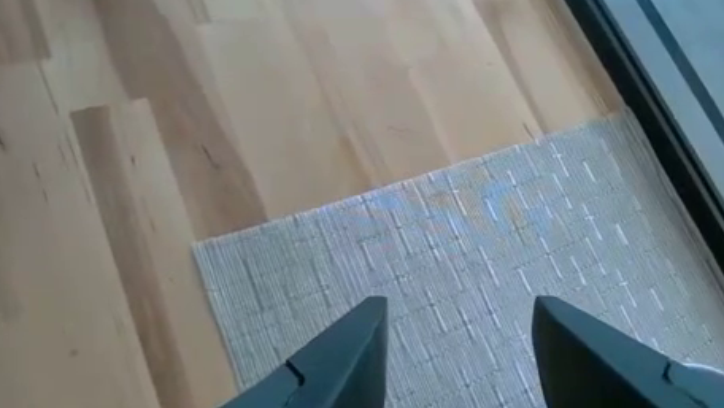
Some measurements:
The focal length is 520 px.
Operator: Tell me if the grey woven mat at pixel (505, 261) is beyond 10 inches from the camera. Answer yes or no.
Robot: Yes.
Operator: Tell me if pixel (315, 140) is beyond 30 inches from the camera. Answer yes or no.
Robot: No.
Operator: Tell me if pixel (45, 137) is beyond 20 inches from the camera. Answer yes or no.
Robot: No.
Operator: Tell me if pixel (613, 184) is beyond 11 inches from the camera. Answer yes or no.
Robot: Yes.
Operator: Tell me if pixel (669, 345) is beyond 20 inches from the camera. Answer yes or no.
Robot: No.
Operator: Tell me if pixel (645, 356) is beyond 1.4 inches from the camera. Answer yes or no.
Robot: Yes.
